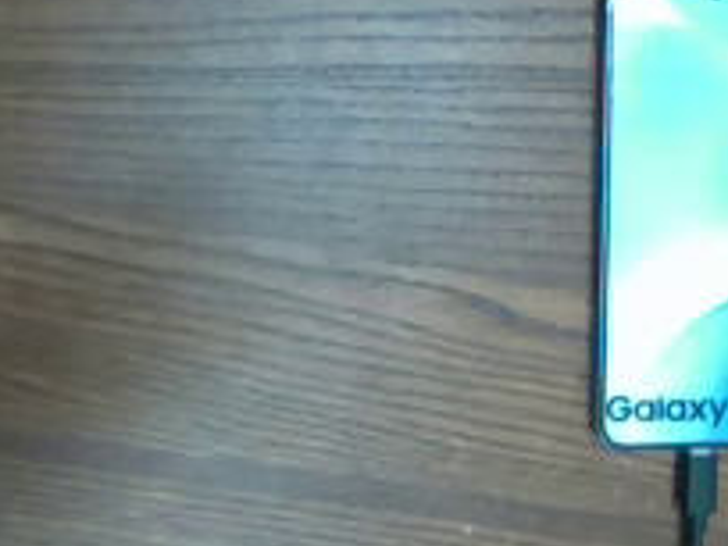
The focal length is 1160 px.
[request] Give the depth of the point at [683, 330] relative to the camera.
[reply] About 40.5 centimeters.
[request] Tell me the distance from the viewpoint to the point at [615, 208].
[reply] It's roughly 39.6 centimeters from the lens.
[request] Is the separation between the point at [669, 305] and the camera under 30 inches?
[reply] Yes.
